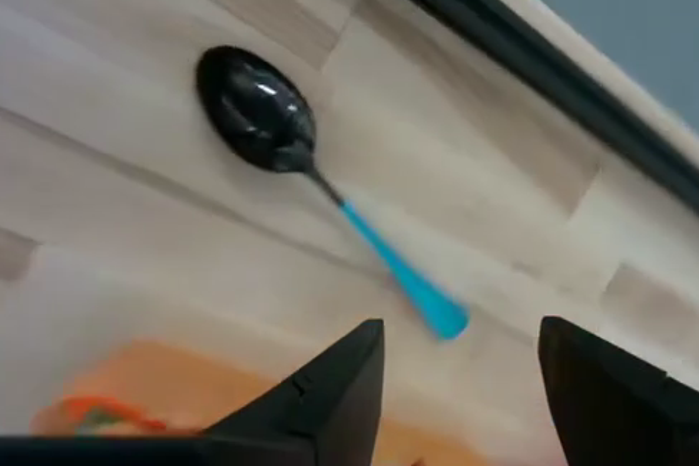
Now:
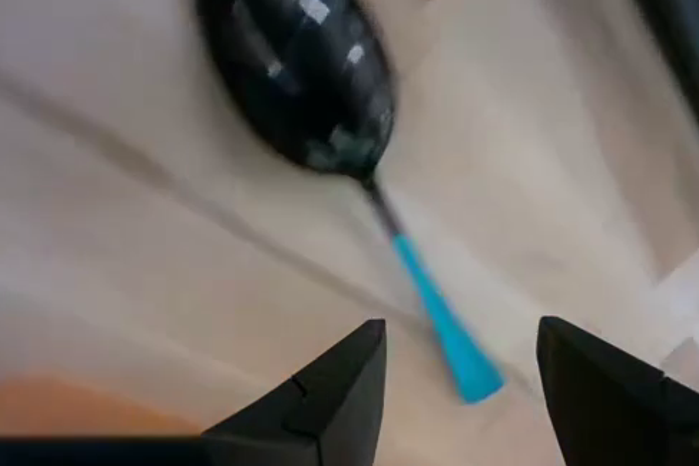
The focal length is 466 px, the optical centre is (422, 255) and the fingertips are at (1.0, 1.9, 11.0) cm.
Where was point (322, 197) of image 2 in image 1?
[287, 190]
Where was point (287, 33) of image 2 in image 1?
[249, 103]
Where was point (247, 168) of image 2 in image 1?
[238, 179]
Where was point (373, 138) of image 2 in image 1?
[304, 143]
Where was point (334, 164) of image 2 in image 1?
[290, 168]
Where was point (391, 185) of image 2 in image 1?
[328, 172]
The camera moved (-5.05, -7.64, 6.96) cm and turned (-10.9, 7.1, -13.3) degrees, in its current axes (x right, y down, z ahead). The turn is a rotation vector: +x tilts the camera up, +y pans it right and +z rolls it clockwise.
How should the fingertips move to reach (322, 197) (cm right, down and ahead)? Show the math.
In image 1: (287, 190)
Lens distortion: small
Without the rotation = (287, 190) rotated by (10.9, -7.1, 13.3) degrees = (244, 51)
Disparity in y = 51 − 197 = -146 px
Pixels from centre = 51 − 255 = -204 px
Depth = (focal length × move down − pixels from centre × move ahead) ÷ disparity = (466 × (-7.64) − (-204) × 6.96) ÷ (-146) = (-3560.24 − (-1419.84)) ÷ (-146) = -2140.4 ÷ (-146) = 14.7 cm
Right of the camera = (x − centre x) × depth ÷ focal length = (322 − 422) × 14.7 ÷ 466 = -3.2 cm
Down from the camera = (y − centre y) × depth ÷ focal length = (197 − 255) × 14.7 ÷ 466 = -1.8 cm
Offset = (right, down, depth) − fingertips = (-3.2, -1.8, 14.7) − (1.0, 1.9, 11.0) = (-4.2, -3.7, 3.7) cm
Would closing now pinch that exact spot? no
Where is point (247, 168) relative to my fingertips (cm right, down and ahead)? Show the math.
In image 1: (238, 179)
Lens distortion: small
Without the rotation = (238, 179) rotated by (10.9, -7.1, 13.3) degrees = (190, 23)
Disparity in y = 23 − 168 = -145 px
Pixels from centre = 23 − 255 = -232 px
Depth = (focal length × move down − pixels from centre × move ahead) ÷ disparity = (466 × (-7.64) − (-232) × 6.96) ÷ (-145) = (-3560.24 − (-1614.72)) ÷ (-145) = -1945.52 ÷ (-145) = 13.4 cm
Right of the camera = (x − centre x) × depth ÷ focal length = (247 − 422) × 13.4 ÷ 466 = -5.0 cm
Down from the camera = (y − centre y) × depth ÷ focal length = (168 − 255) × 13.4 ÷ 466 = -2.5 cm
Offset = (right, down, depth) − fingertips = (-5.0, -2.5, 13.4) − (1.0, 1.9, 11.0) = (-6.0, -4.4, 2.4) cm
Would closing now pinch that exact spot? no
